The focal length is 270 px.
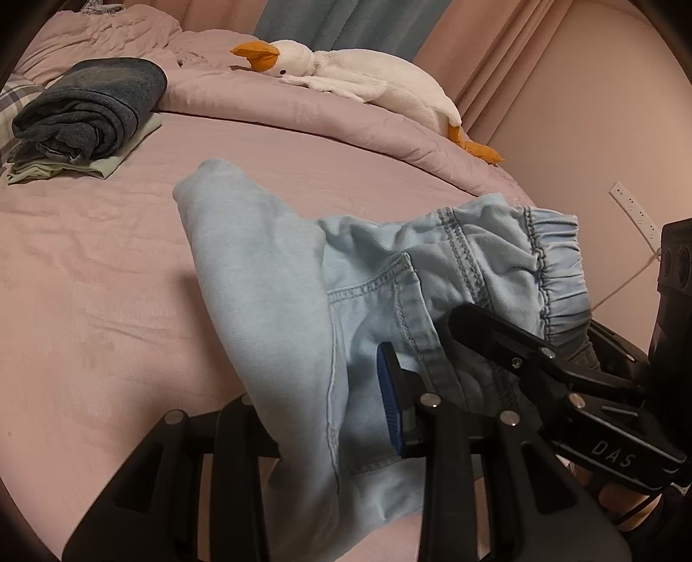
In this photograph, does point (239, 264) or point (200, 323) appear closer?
point (239, 264)

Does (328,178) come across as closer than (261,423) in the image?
No

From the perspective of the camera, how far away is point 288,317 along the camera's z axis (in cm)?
9.8

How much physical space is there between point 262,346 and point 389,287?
0.081 m

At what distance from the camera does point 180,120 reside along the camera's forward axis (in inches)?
11.50

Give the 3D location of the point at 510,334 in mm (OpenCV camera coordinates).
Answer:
(79, 24, 107)

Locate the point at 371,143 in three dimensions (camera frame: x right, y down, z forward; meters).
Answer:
(0.050, -0.266, 0.449)

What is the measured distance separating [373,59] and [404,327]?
2.295 ft

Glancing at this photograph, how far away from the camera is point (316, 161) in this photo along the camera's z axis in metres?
0.352

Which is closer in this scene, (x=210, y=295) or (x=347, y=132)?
(x=210, y=295)

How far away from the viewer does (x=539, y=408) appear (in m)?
0.083

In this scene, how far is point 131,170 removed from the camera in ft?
0.646

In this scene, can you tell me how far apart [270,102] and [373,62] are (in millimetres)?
355

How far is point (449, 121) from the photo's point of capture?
0.594 m

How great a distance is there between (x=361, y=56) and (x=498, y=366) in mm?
740

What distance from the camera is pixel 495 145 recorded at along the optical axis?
1.185 meters

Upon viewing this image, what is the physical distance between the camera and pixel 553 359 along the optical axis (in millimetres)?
86
